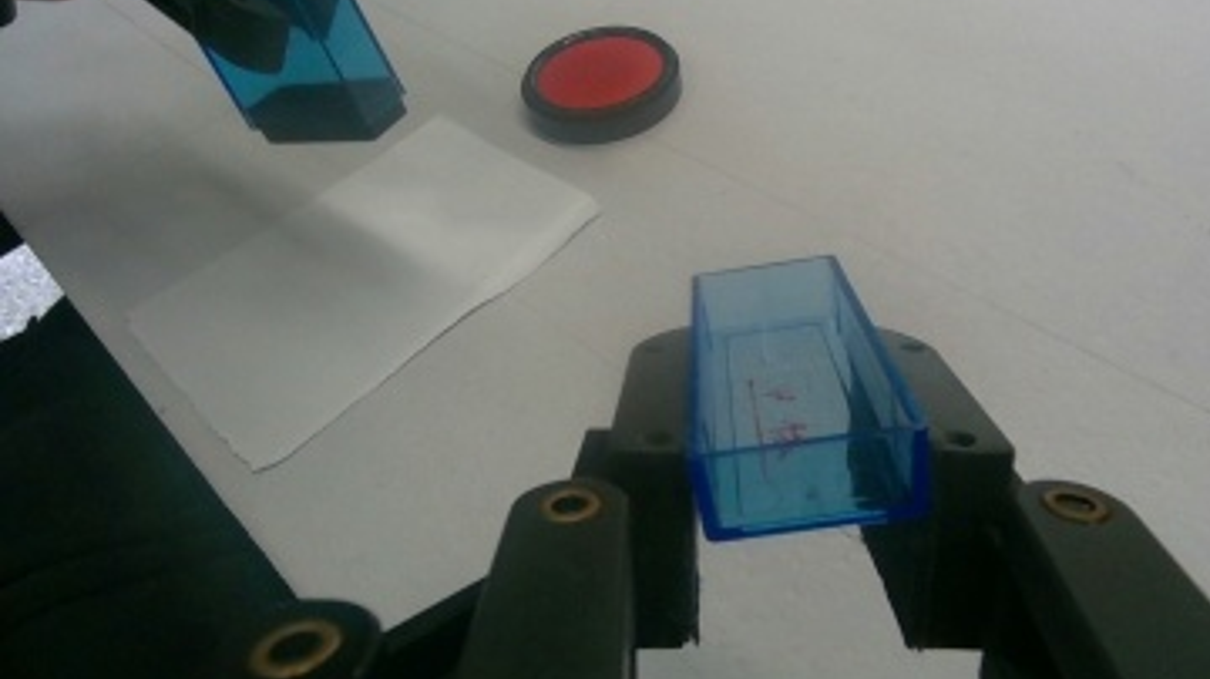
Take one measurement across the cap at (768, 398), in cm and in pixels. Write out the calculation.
Real span: about 2.5 cm
Edges: (691, 408), (904, 383)
Span in the image = sqrt((904 - 691)^2 + (408 - 383)^2) = 214 px
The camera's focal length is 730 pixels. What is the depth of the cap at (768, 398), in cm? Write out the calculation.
Distance from the camera = focal length * real span / span in the image = 730 * 2.5 / 214 = 8.5 cm
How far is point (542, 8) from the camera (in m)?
0.375
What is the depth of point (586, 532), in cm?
6.7
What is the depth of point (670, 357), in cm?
10.4
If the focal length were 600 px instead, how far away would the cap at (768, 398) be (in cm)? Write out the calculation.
Distance from the camera = focal length * real span / span in the image = 600 * 2.5 / 214 = 7.0 cm
